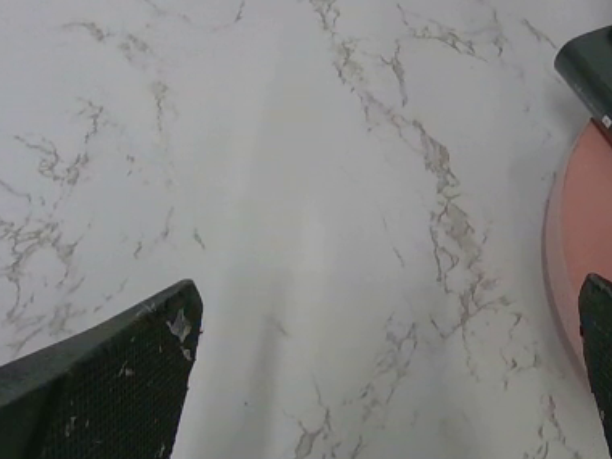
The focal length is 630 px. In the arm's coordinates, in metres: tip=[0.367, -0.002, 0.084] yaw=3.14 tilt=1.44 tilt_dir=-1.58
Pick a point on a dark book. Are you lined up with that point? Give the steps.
Dark book: pixel (603, 63)
Going straight down, the gripper lands at: (375, 388)
Offset right in the image: about 0.079 m
Offset up in the image: about 0.103 m
Image right, in the arm's axes = (cos(yaw), sin(yaw)) = (cos(3.14), sin(3.14)) = (-1.000, 0.002)
Image up, in the arm's axes = (-sin(yaw), cos(yaw)) = (-0.002, -1.000)
Move = offset right * image right + offset up * image up = 0.079 * (-1.000, 0.002) + 0.103 * (-0.002, -1.000) = (-0.079, -0.103) m
Target = tip + move = (0.367, -0.002) + (-0.079, -0.103) = (0.288, -0.105) m
Distance to move = sqrt((-0.079)^2 + (-0.103)^2) = 0.130 m
Lined up (within 0.02 m)? 0.130 >= 0.02, so no
